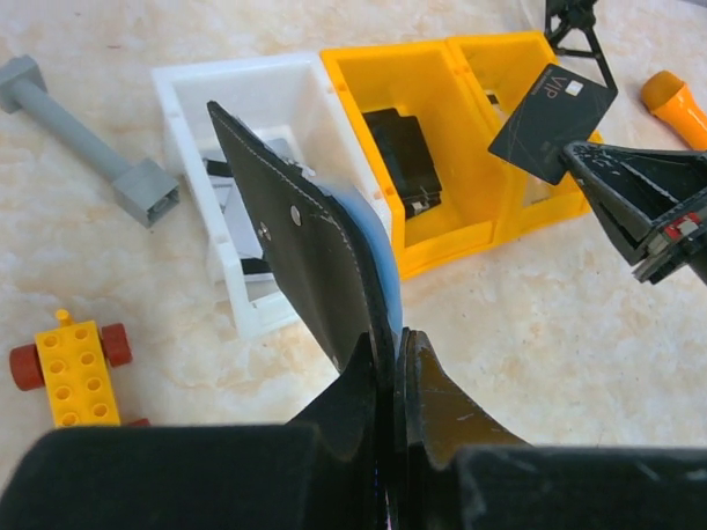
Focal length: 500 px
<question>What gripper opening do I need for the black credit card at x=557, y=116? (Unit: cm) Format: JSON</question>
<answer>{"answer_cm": 4.9}</answer>
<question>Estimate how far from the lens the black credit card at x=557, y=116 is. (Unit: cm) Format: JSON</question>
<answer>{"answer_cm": 33.8}</answer>
